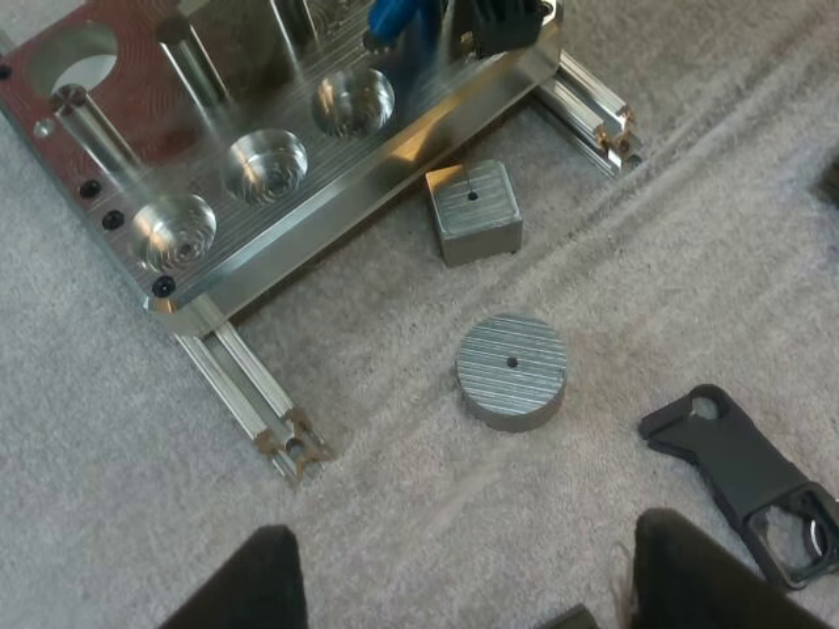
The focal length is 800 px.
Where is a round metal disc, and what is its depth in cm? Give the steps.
Pixel: (511, 359)
Edges: (511, 315), (511, 431)
Size in pixels = 431 - 315 = 116 px
Real size: about 5.3 cm
Depth = focal length * real size / size in pixels = 800 * 5.3 / 116 = 36.6 cm
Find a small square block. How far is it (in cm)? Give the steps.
Pixel: (473, 199)
Edges: (466, 168), (486, 255)
Size in pixels = sqrt((486 - 466)^2 + (255 - 168)^2) = 89 px
Real size: about 4.4 cm
Depth = focal length * real size / size in pixels = 800 * 4.4 / 89 = 39.6 cm
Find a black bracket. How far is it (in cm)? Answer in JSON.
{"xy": [703, 429], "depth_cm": 35.3}
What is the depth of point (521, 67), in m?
0.399
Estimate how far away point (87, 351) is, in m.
0.414
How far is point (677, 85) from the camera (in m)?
0.437
